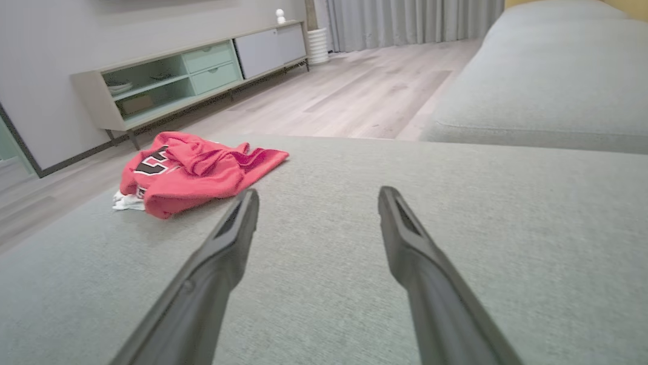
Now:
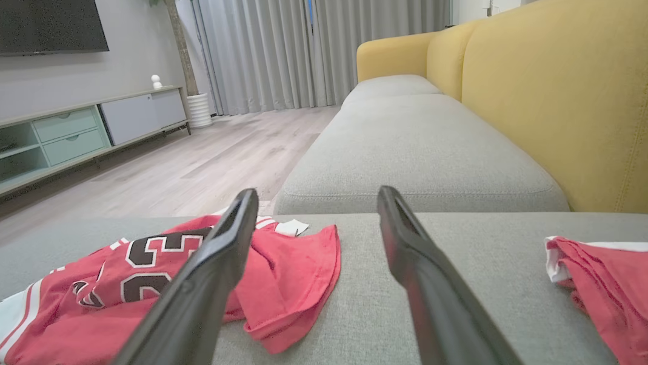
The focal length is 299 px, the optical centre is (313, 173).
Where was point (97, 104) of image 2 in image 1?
[232, 38]
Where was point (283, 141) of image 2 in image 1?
[406, 78]
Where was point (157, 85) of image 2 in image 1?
[281, 20]
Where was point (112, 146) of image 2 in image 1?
[244, 79]
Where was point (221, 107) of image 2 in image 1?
[338, 43]
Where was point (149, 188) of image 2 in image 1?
[275, 119]
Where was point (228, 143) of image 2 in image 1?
[346, 80]
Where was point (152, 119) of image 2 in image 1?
[276, 55]
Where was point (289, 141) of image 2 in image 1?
[412, 79]
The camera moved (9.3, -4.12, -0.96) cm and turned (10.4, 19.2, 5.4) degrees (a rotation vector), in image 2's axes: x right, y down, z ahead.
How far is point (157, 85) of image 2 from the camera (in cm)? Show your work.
In image 1: (281, 20)
Lens distortion: small
Without the rotation = (281, 20) rotated by (-10.4, -19.2, -5.4) degrees = (165, 80)
Shift in x = 165 - 157 = 8 px, too small to triangulate
Depth by eye ≈ 290.0 cm
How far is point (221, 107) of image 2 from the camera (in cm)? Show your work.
In image 1: (338, 43)
Lens distortion: small
Without the rotation = (338, 43) rotated by (-10.4, -19.2, -5.4) degrees = (228, 104)
Shift in x = 228 - 221 = 7 px, too small to triangulate
Depth by eye ≈ 406.7 cm
